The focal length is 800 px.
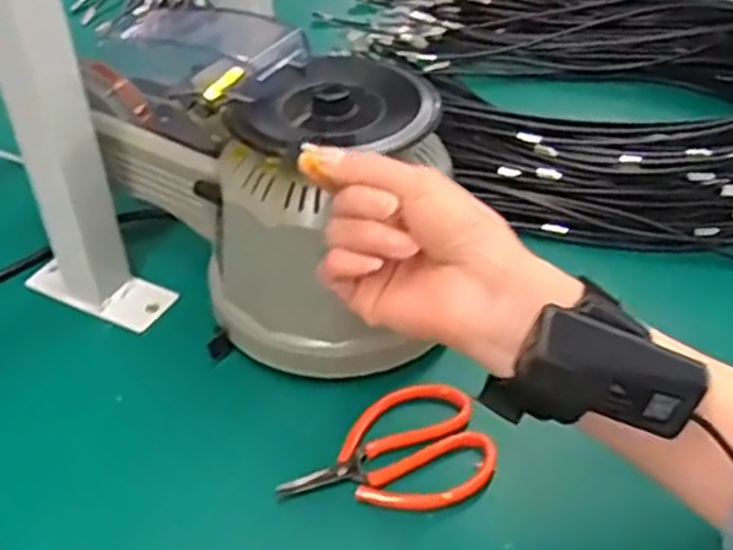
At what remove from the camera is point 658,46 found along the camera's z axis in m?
0.752

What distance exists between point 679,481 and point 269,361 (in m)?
0.234

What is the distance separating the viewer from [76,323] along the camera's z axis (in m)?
0.518

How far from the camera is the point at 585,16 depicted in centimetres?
80.4

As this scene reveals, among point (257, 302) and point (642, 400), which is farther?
point (257, 302)

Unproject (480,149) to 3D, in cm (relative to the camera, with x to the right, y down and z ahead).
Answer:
(8.7, -9.6, 59.9)

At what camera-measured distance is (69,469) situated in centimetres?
43.2

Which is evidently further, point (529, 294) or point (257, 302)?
point (257, 302)

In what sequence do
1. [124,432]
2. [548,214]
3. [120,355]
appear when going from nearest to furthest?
[124,432]
[120,355]
[548,214]

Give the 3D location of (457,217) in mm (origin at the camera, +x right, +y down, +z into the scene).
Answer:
(40, -25, 346)

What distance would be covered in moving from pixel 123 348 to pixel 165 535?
0.422 ft

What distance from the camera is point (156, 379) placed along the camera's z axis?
0.479 m

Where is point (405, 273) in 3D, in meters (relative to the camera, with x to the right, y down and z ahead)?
(0.018, -0.001, 0.369)

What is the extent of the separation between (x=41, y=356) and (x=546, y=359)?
33.7 centimetres

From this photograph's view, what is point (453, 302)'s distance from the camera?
345 millimetres

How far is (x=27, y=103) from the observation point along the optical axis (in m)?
0.427

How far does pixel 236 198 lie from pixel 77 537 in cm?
19.0

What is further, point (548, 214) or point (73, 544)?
point (548, 214)

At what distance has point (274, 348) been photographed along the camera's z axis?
467 mm

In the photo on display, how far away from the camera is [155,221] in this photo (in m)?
0.554

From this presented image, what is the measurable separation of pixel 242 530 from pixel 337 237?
6.69 inches

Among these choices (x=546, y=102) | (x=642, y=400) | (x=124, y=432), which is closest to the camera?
(x=642, y=400)

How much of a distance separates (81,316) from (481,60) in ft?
1.524
